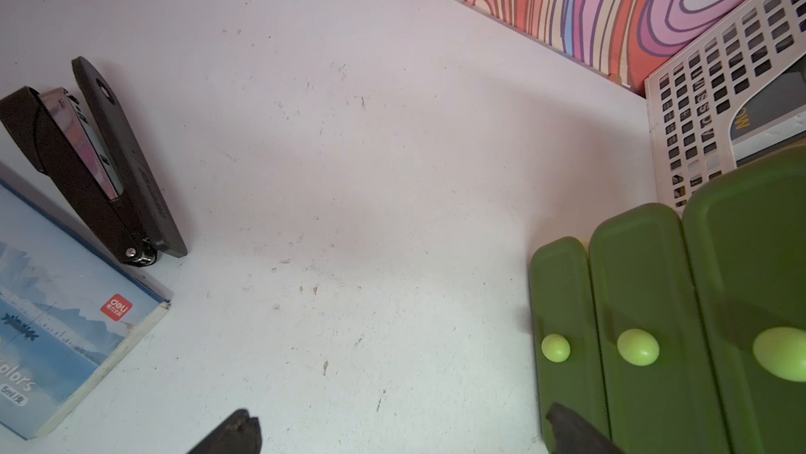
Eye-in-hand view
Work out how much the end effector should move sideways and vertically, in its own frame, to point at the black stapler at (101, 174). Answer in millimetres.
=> left 218 millimetres / up 35 millimetres
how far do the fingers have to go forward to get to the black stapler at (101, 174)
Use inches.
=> about 6.4 inches
